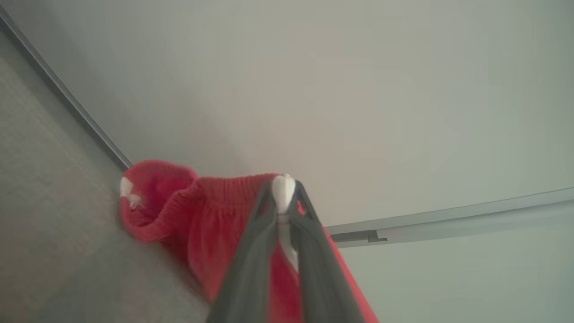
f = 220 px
Comparing how far the spot at pixel (324, 202) and the spot at pixel (419, 131) are from the camera, the farther is the spot at pixel (324, 202).
The spot at pixel (461, 90) sits two hundred seventy-one millimetres from the camera.
The estimated depth of the spot at pixel (382, 45) from the camera is two hundred fifty-six millimetres.
From where the picture was taken, the spot at pixel (428, 197) is about three hundred eighty-one millimetres away.
Measured point to point, the spot at pixel (332, 171) and the spot at pixel (382, 45) are one hundred ninety-three millimetres apart.
In camera coordinates, the spot at pixel (334, 202) has a depth of four hundred seventeen millimetres.
Seen from the camera, the spot at pixel (332, 171) lies at a depth of three hundred seventy-four millimetres.
